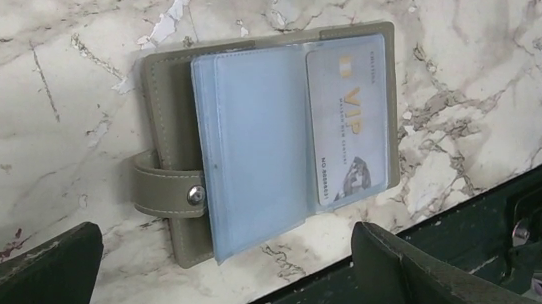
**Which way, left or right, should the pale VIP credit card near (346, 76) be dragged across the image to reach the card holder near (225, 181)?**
left

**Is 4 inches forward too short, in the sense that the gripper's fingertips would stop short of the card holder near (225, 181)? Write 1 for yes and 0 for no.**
0

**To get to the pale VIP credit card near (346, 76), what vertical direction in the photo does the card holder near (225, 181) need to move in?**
up

